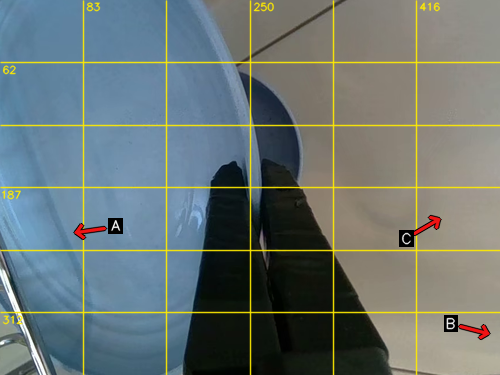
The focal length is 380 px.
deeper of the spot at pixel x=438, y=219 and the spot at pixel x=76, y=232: the spot at pixel x=438, y=219
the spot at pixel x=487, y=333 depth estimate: 0.29m
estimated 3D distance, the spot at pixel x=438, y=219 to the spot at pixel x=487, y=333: 0.09m
